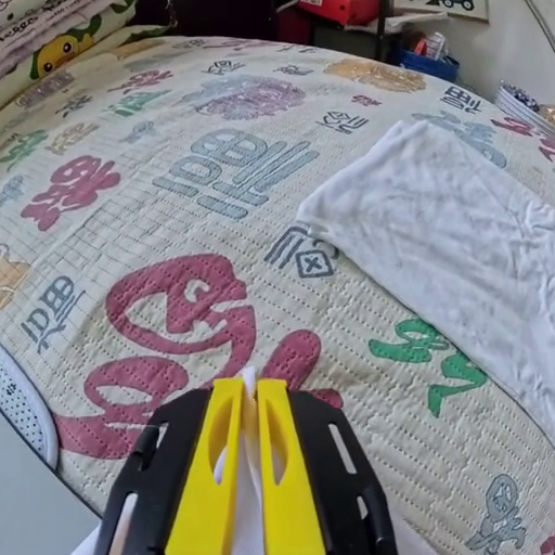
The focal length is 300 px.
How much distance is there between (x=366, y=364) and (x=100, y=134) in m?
0.538

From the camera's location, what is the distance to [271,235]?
314 mm

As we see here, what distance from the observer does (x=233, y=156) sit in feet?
1.299

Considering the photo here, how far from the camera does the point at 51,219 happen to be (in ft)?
1.123

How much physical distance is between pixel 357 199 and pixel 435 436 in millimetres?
230

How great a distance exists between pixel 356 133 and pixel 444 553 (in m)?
0.512

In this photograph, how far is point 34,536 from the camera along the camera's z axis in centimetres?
12.4

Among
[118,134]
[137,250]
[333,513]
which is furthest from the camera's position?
[118,134]

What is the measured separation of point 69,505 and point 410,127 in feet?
1.914

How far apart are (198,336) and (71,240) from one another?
21.7 centimetres

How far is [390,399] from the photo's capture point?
225mm

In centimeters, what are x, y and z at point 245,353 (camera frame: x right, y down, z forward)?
(-2.6, 6.1, 24.1)

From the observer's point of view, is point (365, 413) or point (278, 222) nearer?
point (365, 413)

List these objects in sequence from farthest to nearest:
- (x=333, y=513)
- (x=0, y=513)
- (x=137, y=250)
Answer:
(x=137, y=250) > (x=0, y=513) > (x=333, y=513)

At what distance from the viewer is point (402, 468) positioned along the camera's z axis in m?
0.194

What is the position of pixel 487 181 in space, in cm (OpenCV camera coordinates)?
(28.9, -15.3, 37.6)

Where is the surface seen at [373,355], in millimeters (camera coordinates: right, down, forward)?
(81, 61, 244)

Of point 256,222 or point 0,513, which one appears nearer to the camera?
point 0,513

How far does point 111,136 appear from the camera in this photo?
451mm

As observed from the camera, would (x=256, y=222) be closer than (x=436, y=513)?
No

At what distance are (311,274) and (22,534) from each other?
34.2cm

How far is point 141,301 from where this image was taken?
0.268 meters

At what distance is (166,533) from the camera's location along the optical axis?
0.048 metres
